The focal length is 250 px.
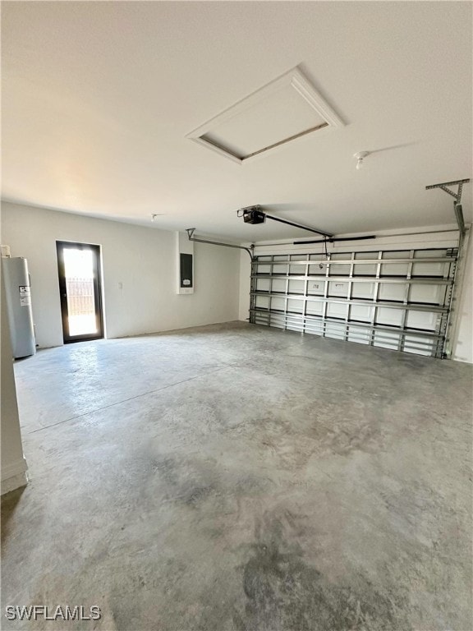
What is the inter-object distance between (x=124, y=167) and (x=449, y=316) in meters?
5.63

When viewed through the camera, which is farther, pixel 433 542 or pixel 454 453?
pixel 454 453

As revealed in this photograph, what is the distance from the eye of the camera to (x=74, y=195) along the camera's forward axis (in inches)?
134

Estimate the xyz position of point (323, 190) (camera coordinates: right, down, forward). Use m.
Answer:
(1.06, -1.53, 3.02)

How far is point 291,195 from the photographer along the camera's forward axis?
324cm

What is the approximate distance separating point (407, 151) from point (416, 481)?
8.18 feet

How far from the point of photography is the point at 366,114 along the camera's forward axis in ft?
5.15

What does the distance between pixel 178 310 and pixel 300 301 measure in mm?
3241

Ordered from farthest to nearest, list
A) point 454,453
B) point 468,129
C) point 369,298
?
point 369,298, point 454,453, point 468,129

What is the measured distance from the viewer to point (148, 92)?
144cm

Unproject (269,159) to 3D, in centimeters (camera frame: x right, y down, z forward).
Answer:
(30, -141, 224)

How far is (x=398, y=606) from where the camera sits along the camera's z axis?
1036 millimetres

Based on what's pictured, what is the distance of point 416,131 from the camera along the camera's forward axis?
5.66ft

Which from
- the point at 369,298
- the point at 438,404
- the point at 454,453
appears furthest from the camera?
the point at 369,298

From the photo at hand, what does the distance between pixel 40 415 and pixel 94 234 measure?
144 inches

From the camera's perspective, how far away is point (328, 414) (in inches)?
100.0

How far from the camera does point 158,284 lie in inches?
235

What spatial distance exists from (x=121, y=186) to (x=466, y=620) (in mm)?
4161

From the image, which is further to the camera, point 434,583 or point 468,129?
point 468,129

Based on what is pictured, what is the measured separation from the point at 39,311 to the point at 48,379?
1797mm

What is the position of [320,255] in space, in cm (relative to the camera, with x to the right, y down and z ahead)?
(211, -149, 620)

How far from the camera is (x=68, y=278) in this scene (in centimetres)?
473

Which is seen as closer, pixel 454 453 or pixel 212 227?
pixel 454 453
